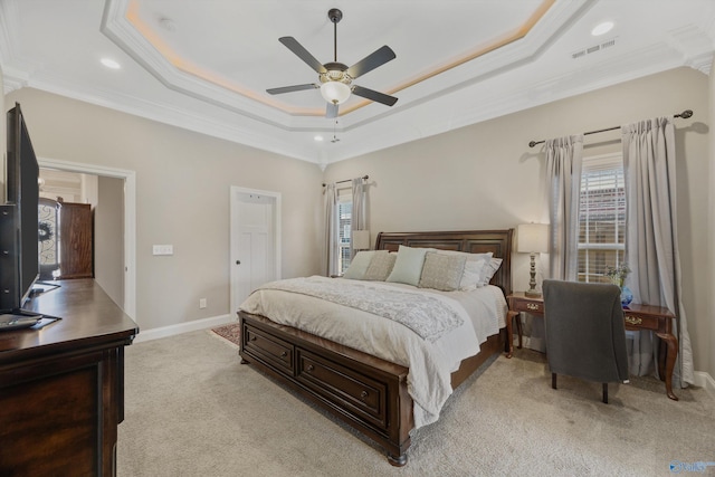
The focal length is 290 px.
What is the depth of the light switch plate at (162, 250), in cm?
391.0
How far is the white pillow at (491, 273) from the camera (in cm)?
348.0
